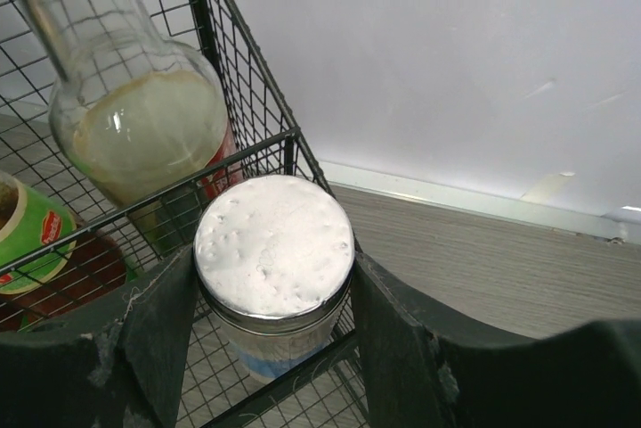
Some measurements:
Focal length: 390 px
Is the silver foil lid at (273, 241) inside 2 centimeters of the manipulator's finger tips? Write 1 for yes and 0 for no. 0
